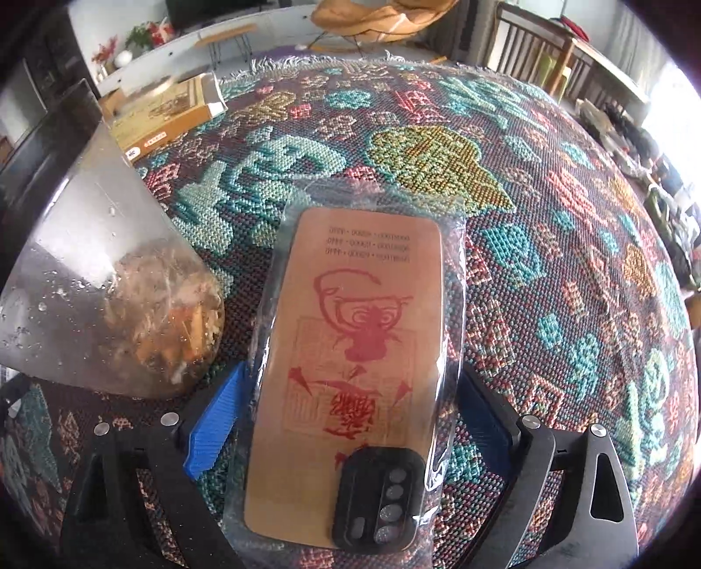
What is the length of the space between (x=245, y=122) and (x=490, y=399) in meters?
0.259

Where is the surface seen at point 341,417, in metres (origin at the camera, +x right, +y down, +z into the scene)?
(-0.002, 0.045, 0.089)

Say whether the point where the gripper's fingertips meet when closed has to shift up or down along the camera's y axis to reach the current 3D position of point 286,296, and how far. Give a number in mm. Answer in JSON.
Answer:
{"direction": "up", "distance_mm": 34}

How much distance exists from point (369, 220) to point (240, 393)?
0.312 feet

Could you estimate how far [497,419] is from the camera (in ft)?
0.235

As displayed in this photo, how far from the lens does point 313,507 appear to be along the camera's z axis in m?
0.074

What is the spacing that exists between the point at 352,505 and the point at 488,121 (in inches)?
12.04

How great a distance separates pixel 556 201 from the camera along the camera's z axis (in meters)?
0.161

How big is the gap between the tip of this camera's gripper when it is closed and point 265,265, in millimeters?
66

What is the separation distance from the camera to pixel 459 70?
10.27 inches

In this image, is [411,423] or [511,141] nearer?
[411,423]

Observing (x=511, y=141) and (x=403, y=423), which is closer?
(x=403, y=423)

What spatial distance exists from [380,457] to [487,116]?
0.976 ft

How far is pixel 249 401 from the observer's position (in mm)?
94

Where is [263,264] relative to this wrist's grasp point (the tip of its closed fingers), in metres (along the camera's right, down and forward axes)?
(-0.044, -0.050, 0.007)

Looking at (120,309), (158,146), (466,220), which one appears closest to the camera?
(120,309)

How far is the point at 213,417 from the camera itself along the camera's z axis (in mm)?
75

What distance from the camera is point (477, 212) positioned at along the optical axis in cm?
15.1

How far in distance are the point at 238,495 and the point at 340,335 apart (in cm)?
7.8

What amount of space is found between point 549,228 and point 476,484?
16.9 centimetres

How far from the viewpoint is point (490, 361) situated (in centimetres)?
11.7

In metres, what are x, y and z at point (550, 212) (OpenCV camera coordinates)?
(0.153, -0.058, 0.156)

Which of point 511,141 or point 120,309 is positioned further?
point 511,141

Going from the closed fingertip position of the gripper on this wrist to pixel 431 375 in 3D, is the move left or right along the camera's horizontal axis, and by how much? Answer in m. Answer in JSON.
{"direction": "right", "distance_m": 0.031}

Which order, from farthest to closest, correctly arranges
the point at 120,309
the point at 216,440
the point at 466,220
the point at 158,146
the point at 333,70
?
the point at 333,70 > the point at 158,146 > the point at 466,220 > the point at 120,309 > the point at 216,440

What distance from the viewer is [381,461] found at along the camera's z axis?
0.081 m

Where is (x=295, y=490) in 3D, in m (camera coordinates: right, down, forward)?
(-0.019, 0.072, 0.077)
